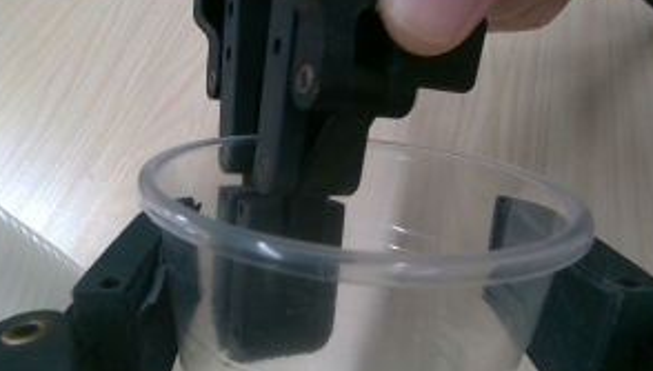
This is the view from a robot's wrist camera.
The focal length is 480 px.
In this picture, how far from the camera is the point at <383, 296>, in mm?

60 mm.

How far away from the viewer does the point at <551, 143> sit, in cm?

20.9 cm.

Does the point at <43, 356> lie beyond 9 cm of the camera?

No.

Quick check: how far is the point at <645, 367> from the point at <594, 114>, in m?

0.167 m.

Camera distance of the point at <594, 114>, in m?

0.214 m.

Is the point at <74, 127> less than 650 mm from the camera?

Yes.

